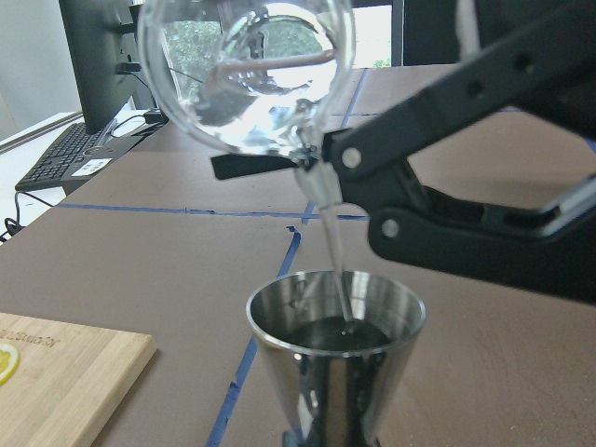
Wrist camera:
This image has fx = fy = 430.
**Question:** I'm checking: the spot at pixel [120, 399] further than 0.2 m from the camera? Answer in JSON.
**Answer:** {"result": true}

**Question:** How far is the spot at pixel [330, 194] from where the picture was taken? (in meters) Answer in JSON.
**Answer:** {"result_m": 0.118}

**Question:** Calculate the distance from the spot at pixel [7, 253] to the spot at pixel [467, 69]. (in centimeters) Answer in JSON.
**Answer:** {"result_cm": 63.2}

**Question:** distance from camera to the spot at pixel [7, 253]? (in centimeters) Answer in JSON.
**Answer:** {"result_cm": 56.3}

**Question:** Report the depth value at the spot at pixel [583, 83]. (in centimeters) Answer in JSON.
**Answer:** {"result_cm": 8.5}

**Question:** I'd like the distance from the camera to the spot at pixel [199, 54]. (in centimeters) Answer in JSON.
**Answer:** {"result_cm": 10.8}

